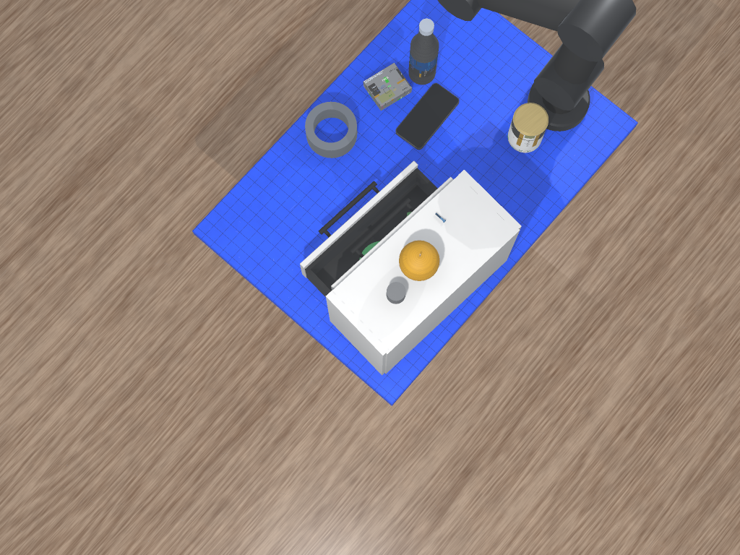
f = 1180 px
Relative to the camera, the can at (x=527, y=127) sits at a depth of 2.4 metres.
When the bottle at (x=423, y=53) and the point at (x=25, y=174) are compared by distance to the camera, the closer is the bottle at (x=423, y=53).
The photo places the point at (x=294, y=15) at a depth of 3.5 metres.
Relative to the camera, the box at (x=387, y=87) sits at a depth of 2.6 metres.
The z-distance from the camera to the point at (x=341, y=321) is 2.3 metres.
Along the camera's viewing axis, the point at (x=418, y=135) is 2.5 metres out.
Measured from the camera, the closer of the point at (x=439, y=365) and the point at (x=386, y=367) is the point at (x=386, y=367).
